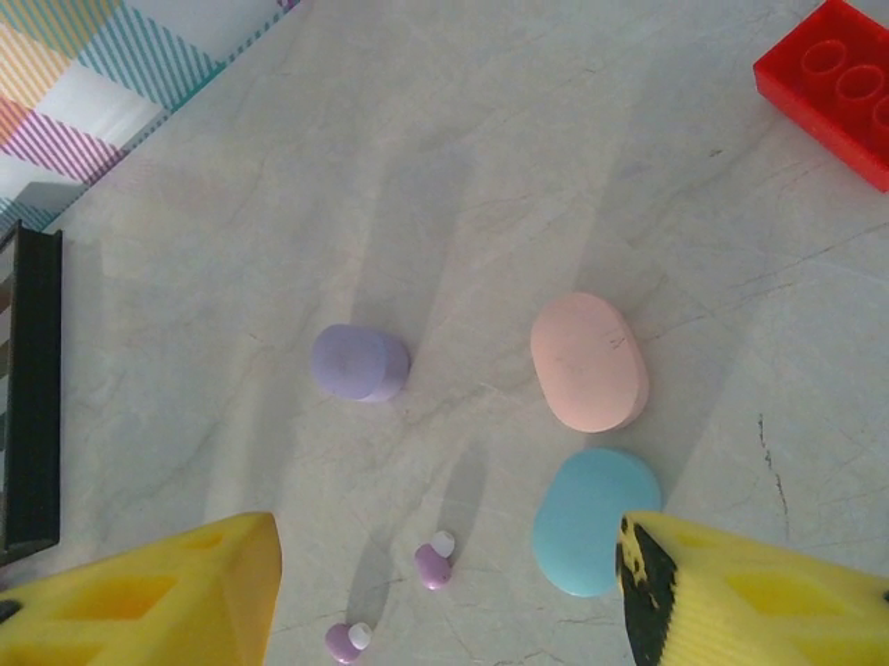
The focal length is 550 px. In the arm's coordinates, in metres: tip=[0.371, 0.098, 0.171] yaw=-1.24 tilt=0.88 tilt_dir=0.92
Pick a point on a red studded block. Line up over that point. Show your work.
Red studded block: pixel (834, 82)
Going straight down, the gripper lands at: (651, 498)
Error right in the picture ≈ 0.077 m
Error up in the picture ≈ 0.141 m
Picture right, in the arm's axes = (cos(yaw), sin(yaw)) = (cos(-1.24), sin(-1.24)) = (0.325, -0.946)
Picture up, in the arm's axes = (-sin(yaw), cos(yaw)) = (0.946, 0.325)
Move = error right · picture right + error up · picture up = 0.077 · (0.325, -0.946) + 0.141 · (0.946, 0.325) = (0.158, -0.027) m
Goal = tip + move = (0.371, 0.098) + (0.158, -0.027) = (0.529, 0.071) m
Length of the move = √(0.158² + (-0.027)²) = 0.160 m
Lined up already (within 0.02 m)? 0.160 ≥ 0.02, so no
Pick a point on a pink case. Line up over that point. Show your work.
Pink case: pixel (591, 358)
Going straight down, the gripper lands at: (651, 498)
Error right in the picture ≈ -0.017 m
Error up in the picture ≈ 0.055 m
Picture right, in the arm's axes = (cos(yaw), sin(yaw)) = (cos(-1.24), sin(-1.24)) = (0.325, -0.946)
Picture up, in the arm's axes = (-sin(yaw), cos(yaw)) = (0.946, 0.325)
Move = error right · picture right + error up · picture up = -0.017 · (0.325, -0.946) + 0.055 · (0.946, 0.325) = (0.047, 0.034) m
Goal = tip + move = (0.371, 0.098) + (0.047, 0.034) = (0.418, 0.132) m
Length of the move = √(0.047² + 0.034²) = 0.058 m
Lined up already (within 0.02 m)? 0.058 ≥ 0.02, so no
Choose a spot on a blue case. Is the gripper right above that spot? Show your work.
Blue case: pixel (593, 521)
Going straight down, the gripper lands at: (651, 498)
Error right in the picture ≈ -0.022 m
Error up in the picture ≈ -0.009 m
Picture right, in the arm's axes = (cos(yaw), sin(yaw)) = (cos(-1.24), sin(-1.24)) = (0.325, -0.946)
Picture up, in the arm's axes = (-sin(yaw), cos(yaw)) = (0.946, 0.325)
Move = error right · picture right + error up · picture up = -0.022 · (0.325, -0.946) + (-0.009) · (0.946, 0.325) = (-0.016, 0.018) m
Goal = tip + move = (0.371, 0.098) + (-0.016, 0.018) = (0.355, 0.116) m
Length of the move = √((-0.016)² + 0.018²) = 0.024 m
Lined up (within 0.02 m)? 0.024 ≥ 0.02, so no
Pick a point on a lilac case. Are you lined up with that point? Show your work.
Lilac case: pixel (359, 361)
Going straight down, the gripper lands at: (651, 498)
Error right in the picture ≈ -0.143 m
Error up in the picture ≈ 0.067 m
Picture right, in the arm's axes = (cos(yaw), sin(yaw)) = (cos(-1.24), sin(-1.24)) = (0.325, -0.946)
Picture up, in the arm's axes = (-sin(yaw), cos(yaw)) = (0.946, 0.325)
Move = error right · picture right + error up · picture up = -0.143 · (0.325, -0.946) + 0.067 · (0.946, 0.325) = (0.017, 0.157) m
Goal = tip + move = (0.371, 0.098) + (0.017, 0.157) = (0.388, 0.255) m
Length of the move = √(0.017² + 0.157²) = 0.158 m
Lined up (within 0.02 m)? 0.158 ≥ 0.02, so no
